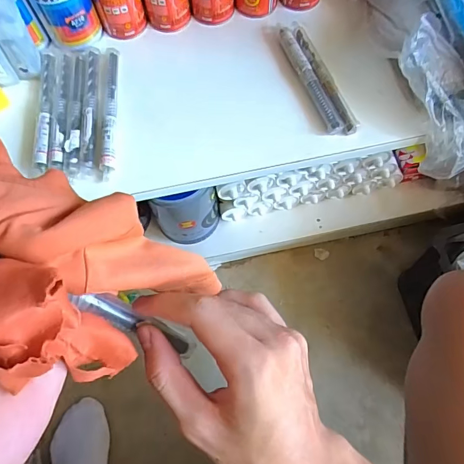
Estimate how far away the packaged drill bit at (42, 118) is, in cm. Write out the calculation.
Edges: (49, 50), (39, 171)
Actual span ≈ 14.0 cm
Span in the image = √((49 − 39)² + (171 − 50)²) = 121 px
Focal length ≈ 400 px
Distance from the camera = focal length × actual span ÷ span in the image = 400 × 14.0 ÷ 121 = 46.3 cm
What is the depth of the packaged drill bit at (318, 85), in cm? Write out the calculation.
Edges: (286, 26), (348, 135)
Actual span ≈ 14.9 cm
Span in the image = √((348 − 286)² + (135 − 26)²) = 125 px
Distance from the camera = focal length × actual span ÷ span in the image = 400 × 14.9 ÷ 125 = 47.7 cm
